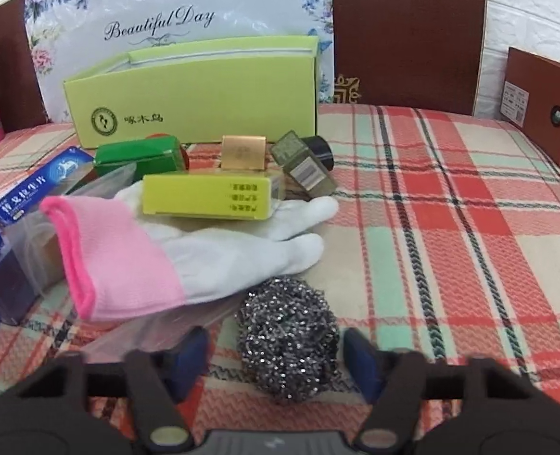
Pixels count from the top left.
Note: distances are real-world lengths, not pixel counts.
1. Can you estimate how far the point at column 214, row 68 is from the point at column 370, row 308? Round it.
It comes to 25 cm.
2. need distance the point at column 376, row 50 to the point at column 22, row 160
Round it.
Estimated: 49 cm.
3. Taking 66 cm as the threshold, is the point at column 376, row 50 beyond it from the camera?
Nope
